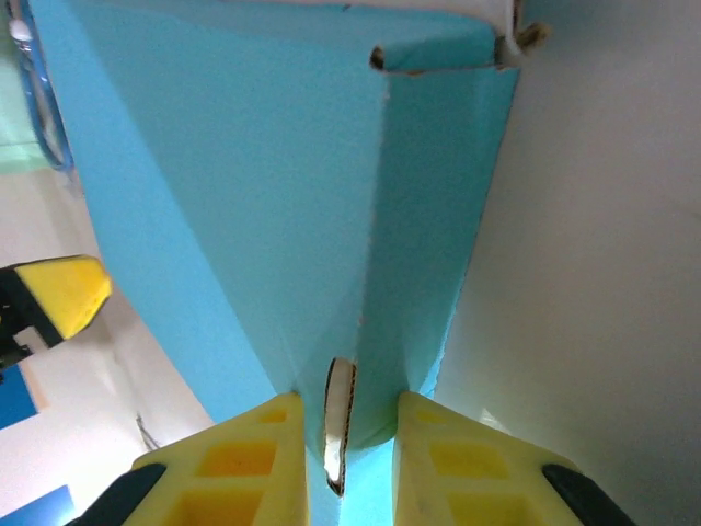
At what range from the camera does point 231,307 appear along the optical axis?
0.11m

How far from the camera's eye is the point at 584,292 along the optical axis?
0.07m

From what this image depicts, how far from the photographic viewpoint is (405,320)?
7.4 cm

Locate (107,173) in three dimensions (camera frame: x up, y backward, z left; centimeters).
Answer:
(3.4, -16.4, 9.2)

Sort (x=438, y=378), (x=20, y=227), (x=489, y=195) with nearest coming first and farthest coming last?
(x=489, y=195)
(x=438, y=378)
(x=20, y=227)

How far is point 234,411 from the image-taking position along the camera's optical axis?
0.14m

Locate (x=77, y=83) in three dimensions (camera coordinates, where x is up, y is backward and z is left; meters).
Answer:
(0.065, -0.155, 0.099)

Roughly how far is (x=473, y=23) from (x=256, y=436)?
71mm

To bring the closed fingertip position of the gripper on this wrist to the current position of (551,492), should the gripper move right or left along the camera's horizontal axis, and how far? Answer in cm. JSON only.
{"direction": "right", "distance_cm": 2.6}

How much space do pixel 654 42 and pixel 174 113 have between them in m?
0.09

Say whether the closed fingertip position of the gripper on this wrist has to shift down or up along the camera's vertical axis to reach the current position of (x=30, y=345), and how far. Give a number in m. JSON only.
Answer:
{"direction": "down", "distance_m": 0.024}

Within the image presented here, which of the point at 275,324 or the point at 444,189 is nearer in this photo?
the point at 444,189

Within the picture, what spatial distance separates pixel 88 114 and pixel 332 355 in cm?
14.2

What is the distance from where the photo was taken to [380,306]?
6.7 cm

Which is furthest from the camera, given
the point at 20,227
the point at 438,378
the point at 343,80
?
the point at 20,227

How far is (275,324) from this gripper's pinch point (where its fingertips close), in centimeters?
2.7

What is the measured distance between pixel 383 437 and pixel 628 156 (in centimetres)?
6.8

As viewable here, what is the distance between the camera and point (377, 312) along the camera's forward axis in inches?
2.65

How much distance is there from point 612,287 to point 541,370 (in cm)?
2.1

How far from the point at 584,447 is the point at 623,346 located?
0.02 meters

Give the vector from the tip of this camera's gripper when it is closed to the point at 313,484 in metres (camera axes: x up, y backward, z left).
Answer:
(-0.019, -0.008, 0.010)

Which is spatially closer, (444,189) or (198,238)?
(444,189)

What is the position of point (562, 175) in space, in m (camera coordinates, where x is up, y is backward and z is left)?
(0.013, -0.063, -0.031)

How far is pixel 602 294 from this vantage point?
0.209ft

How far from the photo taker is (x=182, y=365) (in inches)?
6.79

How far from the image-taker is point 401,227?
0.06 metres

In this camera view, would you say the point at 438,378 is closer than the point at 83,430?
Yes
